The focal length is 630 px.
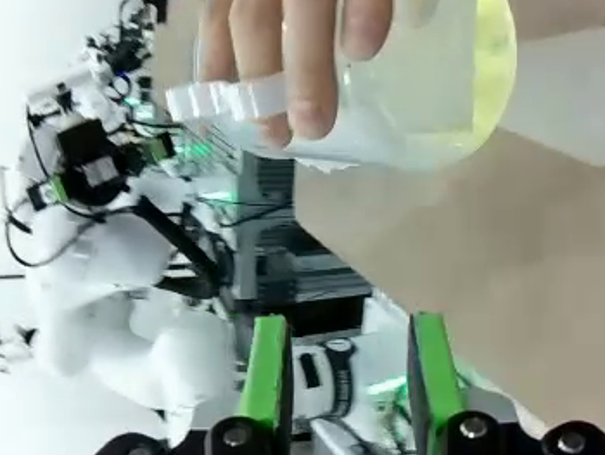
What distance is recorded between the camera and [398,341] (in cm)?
98.4

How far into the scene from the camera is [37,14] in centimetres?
393.7

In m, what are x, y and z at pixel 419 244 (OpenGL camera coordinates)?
(0.133, -0.020, -0.713)

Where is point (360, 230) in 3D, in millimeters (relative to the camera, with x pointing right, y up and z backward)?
(78, -5, -845)

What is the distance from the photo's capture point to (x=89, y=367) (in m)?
1.019

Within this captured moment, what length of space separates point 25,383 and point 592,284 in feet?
12.875

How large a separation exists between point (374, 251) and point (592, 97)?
46.0cm

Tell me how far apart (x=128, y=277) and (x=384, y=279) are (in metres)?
0.322

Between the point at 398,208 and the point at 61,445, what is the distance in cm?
308.6

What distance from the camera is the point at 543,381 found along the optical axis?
0.527 meters

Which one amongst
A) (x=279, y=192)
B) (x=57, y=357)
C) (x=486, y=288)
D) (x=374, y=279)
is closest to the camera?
(x=486, y=288)

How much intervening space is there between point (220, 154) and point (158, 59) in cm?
77.4

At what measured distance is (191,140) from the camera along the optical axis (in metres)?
2.424

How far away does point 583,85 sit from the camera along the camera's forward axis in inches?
14.90

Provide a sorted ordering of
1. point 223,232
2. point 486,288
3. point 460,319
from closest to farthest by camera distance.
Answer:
point 486,288 < point 460,319 < point 223,232

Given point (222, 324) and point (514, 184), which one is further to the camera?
point (222, 324)

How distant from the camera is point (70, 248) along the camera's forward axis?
2.386 ft

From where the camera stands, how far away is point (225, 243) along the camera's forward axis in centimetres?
197.9

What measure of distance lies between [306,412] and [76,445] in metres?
2.764

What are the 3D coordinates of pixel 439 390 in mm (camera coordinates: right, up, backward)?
(29, -35, -129)

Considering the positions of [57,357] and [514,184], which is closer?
[514,184]

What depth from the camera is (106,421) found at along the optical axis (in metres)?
3.515

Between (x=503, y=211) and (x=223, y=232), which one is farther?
(x=223, y=232)
